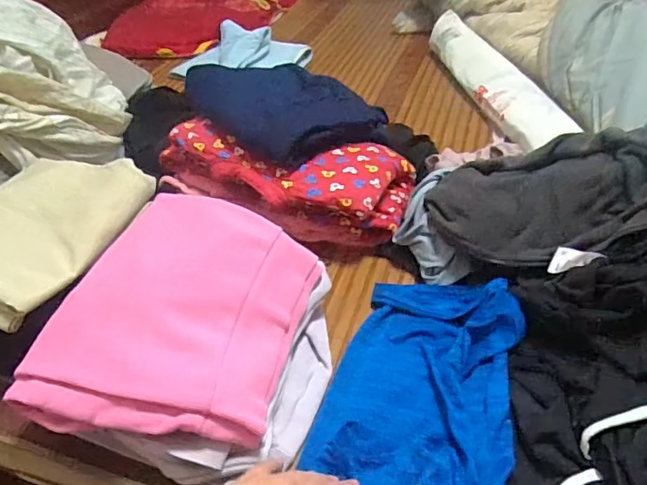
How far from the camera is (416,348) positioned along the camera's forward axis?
2.026ft

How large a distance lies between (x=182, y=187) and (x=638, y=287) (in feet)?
2.065

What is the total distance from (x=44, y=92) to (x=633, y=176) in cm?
80.0

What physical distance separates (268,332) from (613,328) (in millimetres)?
352

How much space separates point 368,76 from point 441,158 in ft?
1.548

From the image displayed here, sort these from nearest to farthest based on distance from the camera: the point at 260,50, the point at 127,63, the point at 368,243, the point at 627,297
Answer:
the point at 627,297 < the point at 368,243 < the point at 127,63 < the point at 260,50

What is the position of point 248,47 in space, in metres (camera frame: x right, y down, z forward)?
(-0.180, -0.469, 1.256)

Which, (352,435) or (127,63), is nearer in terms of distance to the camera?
(352,435)

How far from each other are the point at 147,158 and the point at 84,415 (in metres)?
0.648

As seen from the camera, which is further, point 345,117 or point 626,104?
point 626,104

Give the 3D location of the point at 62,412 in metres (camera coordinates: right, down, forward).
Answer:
(-0.239, 0.156, 0.470)

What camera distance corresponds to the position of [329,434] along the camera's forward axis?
534 mm

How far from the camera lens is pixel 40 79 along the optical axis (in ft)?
2.499

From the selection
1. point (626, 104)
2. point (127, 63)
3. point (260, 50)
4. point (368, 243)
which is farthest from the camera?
point (260, 50)

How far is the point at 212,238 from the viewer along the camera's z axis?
0.586 metres

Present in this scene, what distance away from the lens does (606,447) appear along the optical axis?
470 mm

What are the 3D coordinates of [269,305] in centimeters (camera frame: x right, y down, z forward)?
(-6.0, 6.9, 57.5)

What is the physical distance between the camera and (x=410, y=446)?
0.520 metres

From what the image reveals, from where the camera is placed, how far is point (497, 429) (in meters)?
0.522

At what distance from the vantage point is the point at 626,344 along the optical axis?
0.542m

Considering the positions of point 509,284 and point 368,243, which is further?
point 368,243

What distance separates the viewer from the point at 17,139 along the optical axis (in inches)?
29.81

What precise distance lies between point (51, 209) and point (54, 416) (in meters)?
0.279
